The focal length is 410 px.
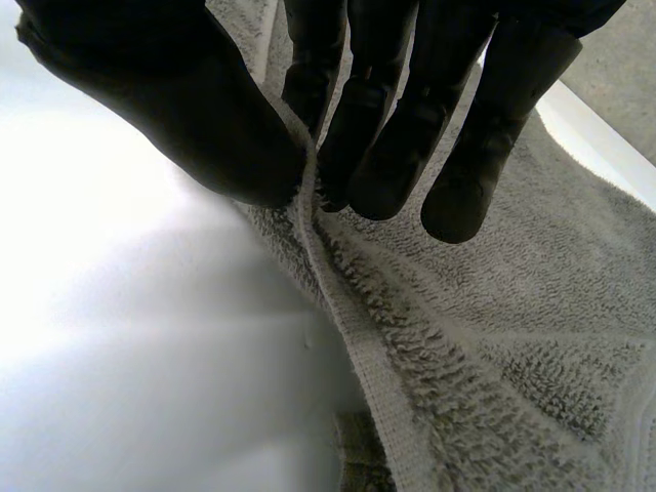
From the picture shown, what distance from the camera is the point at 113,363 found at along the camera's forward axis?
0.452ft

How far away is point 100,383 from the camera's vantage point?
0.438 ft

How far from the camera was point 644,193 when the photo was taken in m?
0.45

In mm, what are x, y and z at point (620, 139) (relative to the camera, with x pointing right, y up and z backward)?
(422, 146, -569)

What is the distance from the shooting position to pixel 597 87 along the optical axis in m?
0.61

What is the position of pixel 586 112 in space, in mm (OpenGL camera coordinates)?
(388, 193, -591)

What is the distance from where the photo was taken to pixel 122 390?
134 millimetres

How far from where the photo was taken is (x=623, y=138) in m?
0.58

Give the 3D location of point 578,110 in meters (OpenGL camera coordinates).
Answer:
(0.365, 0.190, -0.574)

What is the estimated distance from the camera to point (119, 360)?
0.14 metres

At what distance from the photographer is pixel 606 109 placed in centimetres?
60.3

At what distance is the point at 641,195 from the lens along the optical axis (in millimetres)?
444
